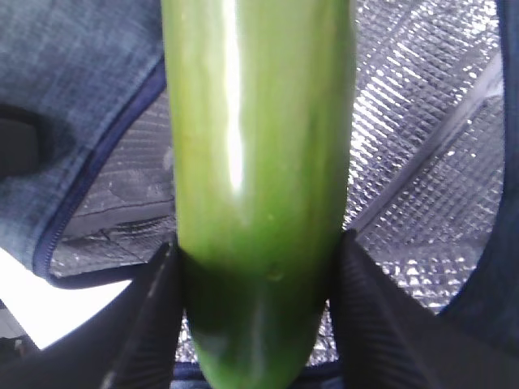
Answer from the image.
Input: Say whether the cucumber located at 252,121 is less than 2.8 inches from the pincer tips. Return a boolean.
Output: true
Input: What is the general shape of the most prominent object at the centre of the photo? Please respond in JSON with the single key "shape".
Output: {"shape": "elongated cylinder with a tapered, rounded end"}
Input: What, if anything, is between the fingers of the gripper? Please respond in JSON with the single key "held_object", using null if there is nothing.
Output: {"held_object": "glossy green cucumber"}
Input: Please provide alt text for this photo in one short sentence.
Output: A glossy green cucumber sits between dark gripper fingers above a blue bag with a silvery lining.
